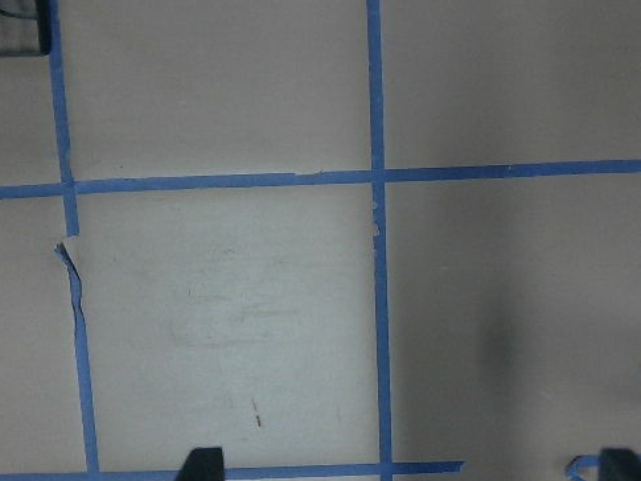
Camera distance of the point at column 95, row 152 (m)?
0.490 meters
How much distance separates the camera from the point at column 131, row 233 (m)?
0.496 meters
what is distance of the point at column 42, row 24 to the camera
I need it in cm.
47.6 centimeters
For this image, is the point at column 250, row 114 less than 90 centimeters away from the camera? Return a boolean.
true
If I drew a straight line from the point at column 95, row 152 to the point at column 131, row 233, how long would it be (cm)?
6.8 centimeters
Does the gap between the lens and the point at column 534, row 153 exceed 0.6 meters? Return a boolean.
false
